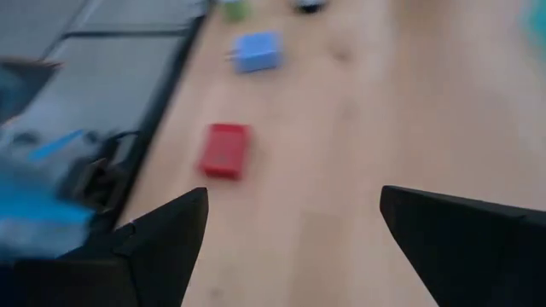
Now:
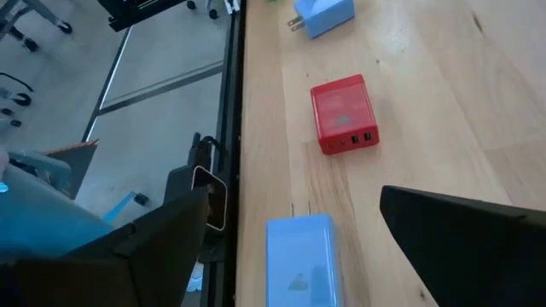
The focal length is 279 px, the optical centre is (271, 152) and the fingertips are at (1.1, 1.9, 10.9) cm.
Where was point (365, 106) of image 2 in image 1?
[239, 153]
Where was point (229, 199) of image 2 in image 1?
[127, 183]
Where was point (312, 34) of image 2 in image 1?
[240, 69]
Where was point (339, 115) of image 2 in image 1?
[219, 152]
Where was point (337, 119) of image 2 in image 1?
[216, 155]
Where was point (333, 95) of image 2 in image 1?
[224, 135]
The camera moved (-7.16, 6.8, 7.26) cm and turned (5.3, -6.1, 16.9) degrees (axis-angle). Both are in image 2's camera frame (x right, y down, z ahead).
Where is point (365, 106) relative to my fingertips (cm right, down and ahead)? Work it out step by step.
In image 1: (239, 153)
Lens distortion: small
Corrected for the turn = (239, 153) rotated by (-5.3, 6.1, -16.9) degrees = (274, 183)
Disparity in x = 274 - 365 = -91 px
Pixels from centre = 274 - 271 = 3 px
Depth = (focal length * move right - pixels from centre * move ahead) / disparity = (279 * (-7.16) - 3 * 7.26) / (-91) = (-1997.64 - 21.78) / (-91) = -2019.42 / (-91) = 22.2 cm
Right of the camera = (x - centre x) * depth / focal length = (365 - 271) * 22.2 / 279 = 7.5 cm
Down from the camera = (y - centre y) * depth / focal length = (106 - 152) * 22.2 / 279 = -3.7 cm
From the fingertips = (right, down, depth) - fingertips = (7.5, -3.7, 22.2) - (1.1, 1.9, 10.9) = (6.4, -5.6, 11.3) cm
Is that point where the fingertips would close? no
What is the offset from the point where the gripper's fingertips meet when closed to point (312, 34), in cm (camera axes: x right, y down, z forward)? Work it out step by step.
In image 1: (240, 69)
Lens distortion: small
Corrected for the turn = (240, 69) rotated by (-5.3, 6.1, -16.9) degrees = (251, 105)
Disparity in y = 105 - 34 = 71 px
Pixels from centre = 105 - 152 = -47 px
Depth = (focal length * move down - pixels from centre * move ahead) / disparity = (279 * 6.8 - (-47) * 7.26) / 71 = (1897.2 - (-341.22)) / 71 = 2238.42 / 71 = 31.5 cm
Right of the camera = (x - centre x) * depth / focal length = (312 - 271) * 31.5 / 279 = 4.6 cm
Down from the camera = (y - centre y) * depth / focal length = (34 - 152) * 31.5 / 279 = -13.3 cm
From the fingertips = (right, down, depth) - fingertips = (4.6, -13.3, 31.5) - (1.1, 1.9, 10.9) = (3.5, -15.2, 20.6) cm
Is that point where the fingertips would close? no
